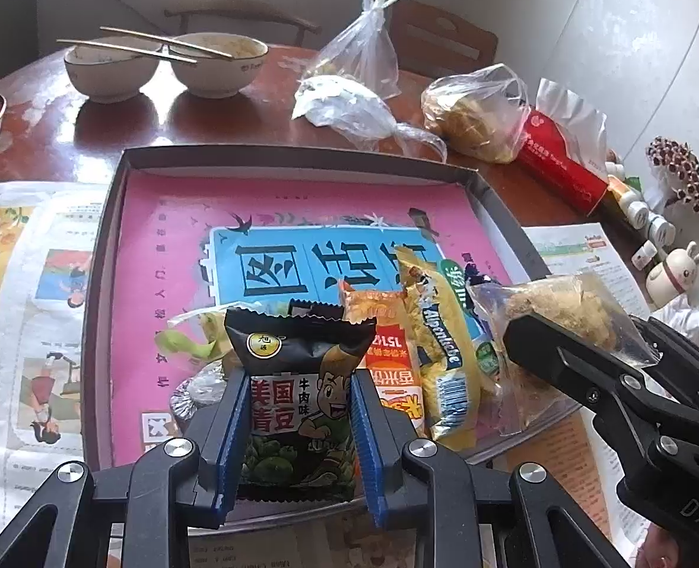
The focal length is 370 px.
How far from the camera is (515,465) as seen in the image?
198 millimetres

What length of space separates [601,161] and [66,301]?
2.147ft

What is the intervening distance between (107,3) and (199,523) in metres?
1.325

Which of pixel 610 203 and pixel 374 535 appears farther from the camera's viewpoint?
pixel 610 203

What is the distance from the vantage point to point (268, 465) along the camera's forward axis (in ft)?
0.357

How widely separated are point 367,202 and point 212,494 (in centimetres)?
25.0

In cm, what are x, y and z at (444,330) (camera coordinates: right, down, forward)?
(5.0, 2.4, 18.7)

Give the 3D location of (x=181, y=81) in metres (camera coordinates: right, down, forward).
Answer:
(-0.176, -0.223, 0.325)

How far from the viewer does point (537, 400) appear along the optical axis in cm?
12.1

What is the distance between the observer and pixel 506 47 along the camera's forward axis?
1.006m

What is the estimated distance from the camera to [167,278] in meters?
0.188

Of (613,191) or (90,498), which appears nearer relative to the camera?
(90,498)

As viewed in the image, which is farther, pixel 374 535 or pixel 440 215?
pixel 440 215

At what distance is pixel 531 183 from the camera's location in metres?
0.474

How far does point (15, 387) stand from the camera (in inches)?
4.89

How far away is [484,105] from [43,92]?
56.8 centimetres

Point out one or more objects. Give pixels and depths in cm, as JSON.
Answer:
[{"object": "black green-pea snack packet", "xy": [298, 412], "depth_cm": 11.4}, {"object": "red tissue pack", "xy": [562, 162], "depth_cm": 45.8}, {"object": "dark tray", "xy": [301, 156], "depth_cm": 26.4}]

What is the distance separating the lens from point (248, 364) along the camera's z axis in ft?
0.372
